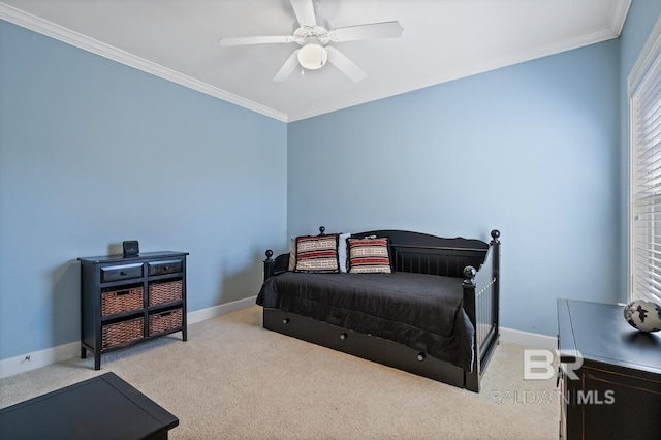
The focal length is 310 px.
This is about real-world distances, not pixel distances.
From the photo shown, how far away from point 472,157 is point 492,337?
164 centimetres

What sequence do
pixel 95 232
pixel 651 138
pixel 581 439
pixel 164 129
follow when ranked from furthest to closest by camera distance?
pixel 164 129 → pixel 95 232 → pixel 651 138 → pixel 581 439

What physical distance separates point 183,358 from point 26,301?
1202 mm

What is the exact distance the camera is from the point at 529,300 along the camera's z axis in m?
2.71

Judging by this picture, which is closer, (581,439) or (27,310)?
(581,439)

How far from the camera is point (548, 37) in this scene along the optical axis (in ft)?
8.19

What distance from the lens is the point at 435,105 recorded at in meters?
3.22

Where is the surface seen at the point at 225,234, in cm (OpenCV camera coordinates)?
(-124, 18, 370)

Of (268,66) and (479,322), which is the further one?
(268,66)

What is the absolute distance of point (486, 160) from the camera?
2.93m

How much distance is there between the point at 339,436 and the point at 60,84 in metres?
3.20

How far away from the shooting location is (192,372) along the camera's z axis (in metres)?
2.28

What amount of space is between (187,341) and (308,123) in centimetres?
298

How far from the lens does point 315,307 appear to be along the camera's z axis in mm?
2725

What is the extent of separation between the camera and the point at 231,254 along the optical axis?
3.76 metres

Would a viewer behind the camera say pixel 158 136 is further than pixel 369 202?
No

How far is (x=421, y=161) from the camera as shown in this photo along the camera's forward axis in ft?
10.9

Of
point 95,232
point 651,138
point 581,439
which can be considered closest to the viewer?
point 581,439

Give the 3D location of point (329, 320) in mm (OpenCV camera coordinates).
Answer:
(-4, 848, 2633)

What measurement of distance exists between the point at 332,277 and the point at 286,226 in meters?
1.76

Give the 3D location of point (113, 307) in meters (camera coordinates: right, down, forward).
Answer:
(-1.69, 0.68, 2.43)

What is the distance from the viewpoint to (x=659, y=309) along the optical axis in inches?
44.1

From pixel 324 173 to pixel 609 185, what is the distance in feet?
9.27
